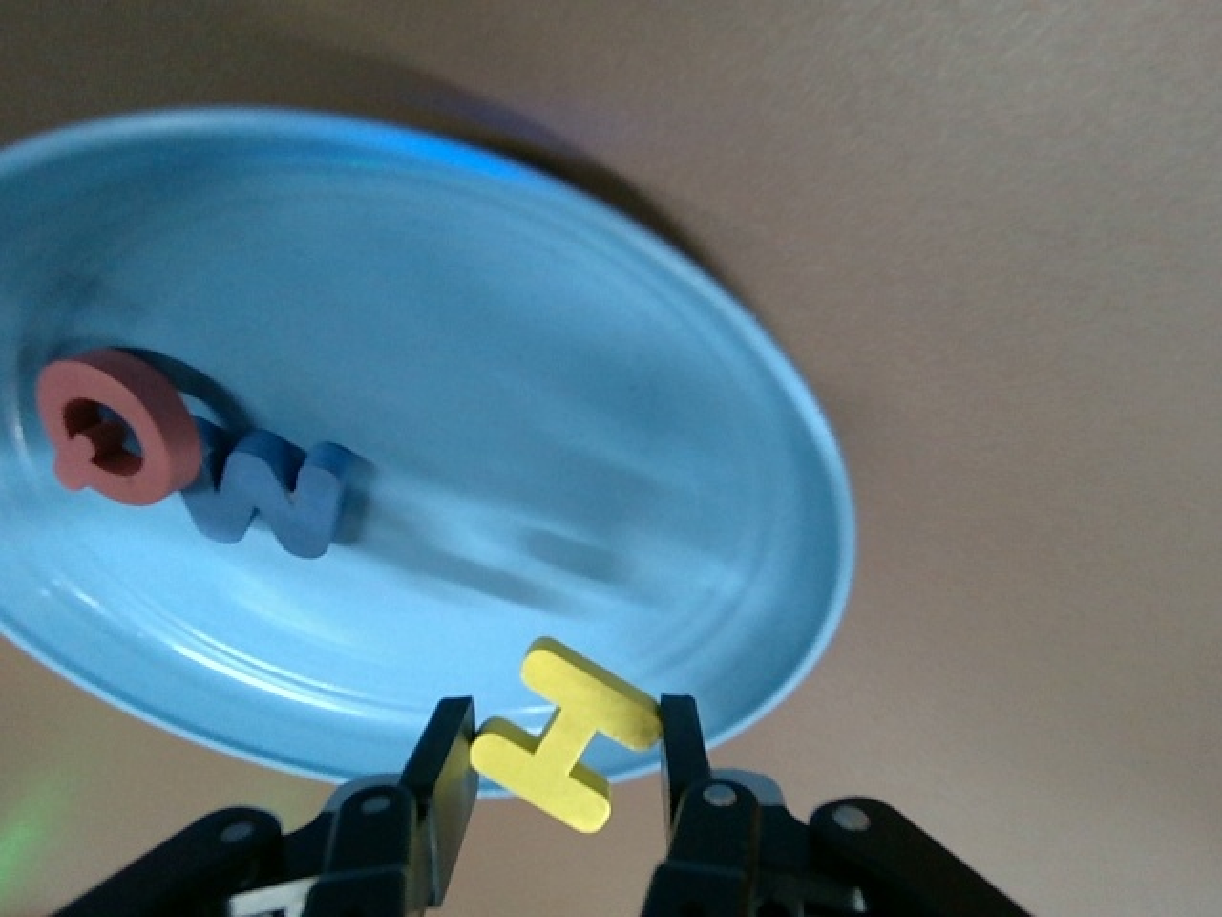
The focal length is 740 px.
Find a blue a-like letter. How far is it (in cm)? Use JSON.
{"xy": [281, 482], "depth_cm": 15.8}
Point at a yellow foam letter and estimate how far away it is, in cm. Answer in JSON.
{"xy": [541, 768], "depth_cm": 14.8}
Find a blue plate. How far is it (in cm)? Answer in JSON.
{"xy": [604, 472], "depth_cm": 16.3}
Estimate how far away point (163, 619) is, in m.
0.196
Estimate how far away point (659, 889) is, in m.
0.087
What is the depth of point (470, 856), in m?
0.311
